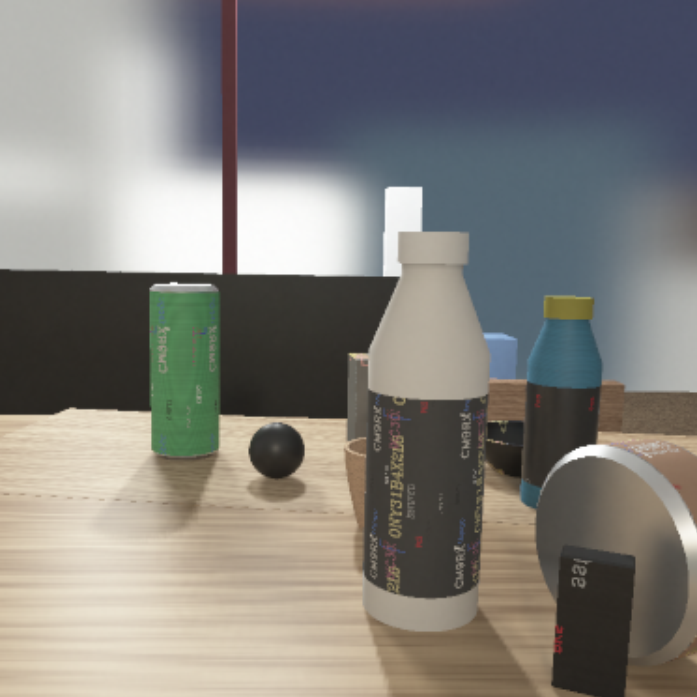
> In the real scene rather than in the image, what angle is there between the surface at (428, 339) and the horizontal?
68 degrees
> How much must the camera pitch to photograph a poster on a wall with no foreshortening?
7 degrees
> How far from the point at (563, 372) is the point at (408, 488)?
0.19 m
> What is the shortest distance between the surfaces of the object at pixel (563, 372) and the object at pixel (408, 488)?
0.13 m
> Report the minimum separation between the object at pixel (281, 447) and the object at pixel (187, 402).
0.05 m
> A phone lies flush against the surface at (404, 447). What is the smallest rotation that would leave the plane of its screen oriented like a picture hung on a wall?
0 degrees
